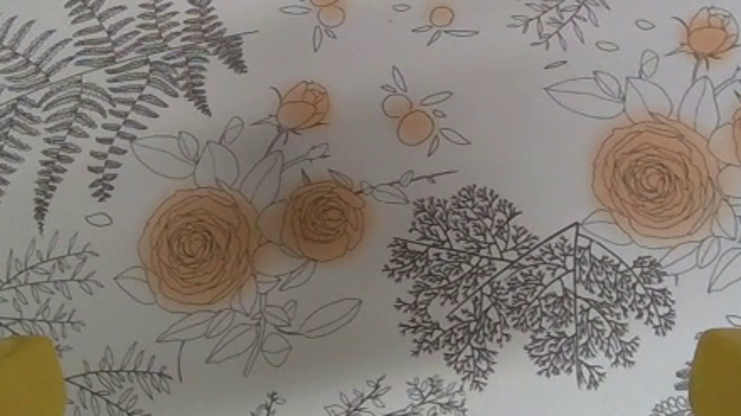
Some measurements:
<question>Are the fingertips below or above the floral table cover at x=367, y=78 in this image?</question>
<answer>below</answer>
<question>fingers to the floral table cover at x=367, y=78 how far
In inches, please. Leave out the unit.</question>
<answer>6</answer>
